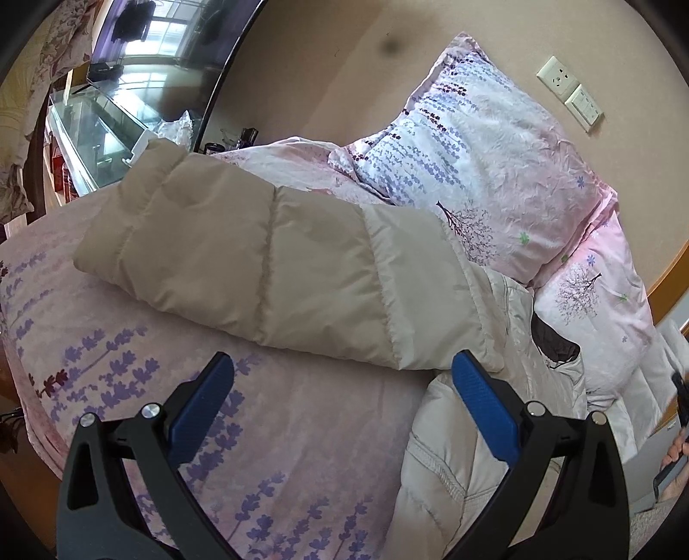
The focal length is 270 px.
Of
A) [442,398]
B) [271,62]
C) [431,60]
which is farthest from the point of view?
[271,62]

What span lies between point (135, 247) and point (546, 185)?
540 millimetres

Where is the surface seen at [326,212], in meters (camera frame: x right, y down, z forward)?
(-0.016, -0.063, 0.227)

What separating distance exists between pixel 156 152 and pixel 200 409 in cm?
16.7

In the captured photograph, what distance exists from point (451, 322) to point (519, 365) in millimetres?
161

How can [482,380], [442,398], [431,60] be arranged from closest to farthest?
[482,380] < [442,398] < [431,60]

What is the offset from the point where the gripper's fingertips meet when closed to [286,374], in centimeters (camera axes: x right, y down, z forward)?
(-3.3, 1.6, 1.5)

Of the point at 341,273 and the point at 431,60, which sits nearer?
the point at 341,273

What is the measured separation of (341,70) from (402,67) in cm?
12.7

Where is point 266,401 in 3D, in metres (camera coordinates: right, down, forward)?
(-0.042, 0.062, 0.129)

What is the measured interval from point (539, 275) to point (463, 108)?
355mm

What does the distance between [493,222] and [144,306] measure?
1.454ft

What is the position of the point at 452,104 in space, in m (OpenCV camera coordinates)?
(0.178, -0.300, 0.349)

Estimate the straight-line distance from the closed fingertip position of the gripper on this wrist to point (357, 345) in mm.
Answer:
28

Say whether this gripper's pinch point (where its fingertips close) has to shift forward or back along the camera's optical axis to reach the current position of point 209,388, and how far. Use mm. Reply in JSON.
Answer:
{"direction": "back", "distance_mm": 47}

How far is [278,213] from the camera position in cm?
20.3

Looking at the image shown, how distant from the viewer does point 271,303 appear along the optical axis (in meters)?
0.146

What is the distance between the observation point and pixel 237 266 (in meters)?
0.145

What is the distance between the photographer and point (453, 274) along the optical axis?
0.228m

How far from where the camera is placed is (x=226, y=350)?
0.441 ft

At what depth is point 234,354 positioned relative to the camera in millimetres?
135

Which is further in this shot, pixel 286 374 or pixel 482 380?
pixel 286 374

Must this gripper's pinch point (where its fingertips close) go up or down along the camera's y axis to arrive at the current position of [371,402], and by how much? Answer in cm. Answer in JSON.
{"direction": "down", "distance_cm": 4.2}

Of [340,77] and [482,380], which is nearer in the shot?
[482,380]

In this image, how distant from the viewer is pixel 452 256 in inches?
9.57

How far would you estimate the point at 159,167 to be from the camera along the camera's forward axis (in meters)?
0.133

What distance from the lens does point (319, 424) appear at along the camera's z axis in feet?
0.447
